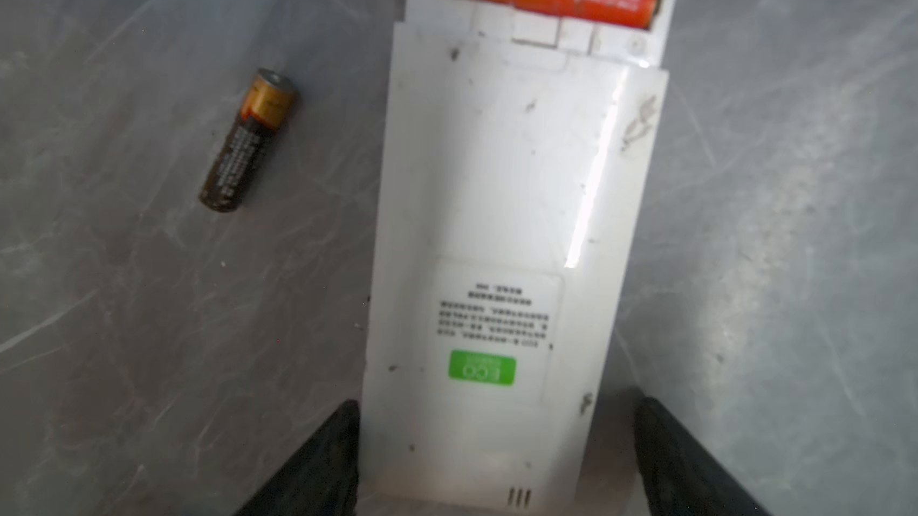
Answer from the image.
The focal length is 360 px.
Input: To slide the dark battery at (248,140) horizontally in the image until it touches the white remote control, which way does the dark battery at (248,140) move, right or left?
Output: right
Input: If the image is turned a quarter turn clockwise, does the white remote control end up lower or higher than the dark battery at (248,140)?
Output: lower
